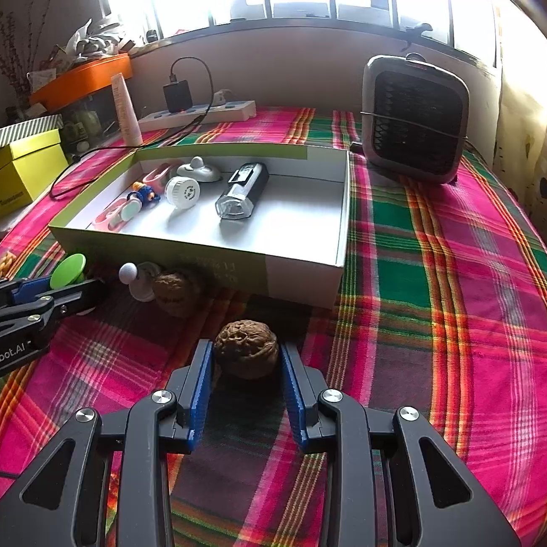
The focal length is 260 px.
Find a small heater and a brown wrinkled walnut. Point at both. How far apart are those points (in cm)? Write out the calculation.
Small heater: at (414, 105), depth ≈ 16.2 cm
Brown wrinkled walnut: at (246, 346), depth ≈ 10.5 cm
Gap in the image plane ≈ 25.4 cm
Depth gap = 16.2 − 10.5 = 5.7 cm
Distance = √(gap in the image plane² + depth gap²) = √(25.4² + 5.7²) = 26.0 cm
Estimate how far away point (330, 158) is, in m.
0.205
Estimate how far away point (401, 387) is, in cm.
10.5
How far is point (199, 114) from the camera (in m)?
0.405
